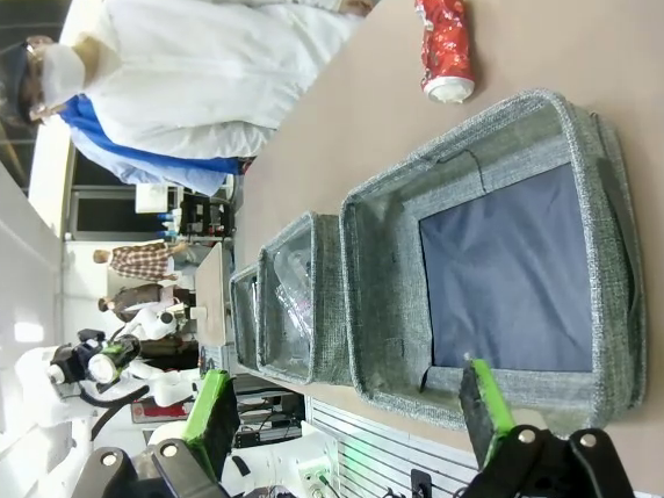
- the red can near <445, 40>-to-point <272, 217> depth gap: 62 cm
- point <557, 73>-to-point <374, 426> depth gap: 53 cm
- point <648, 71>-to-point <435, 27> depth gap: 16 cm
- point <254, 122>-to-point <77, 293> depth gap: 388 cm
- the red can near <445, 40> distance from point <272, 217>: 68 cm
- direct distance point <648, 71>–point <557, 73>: 9 cm
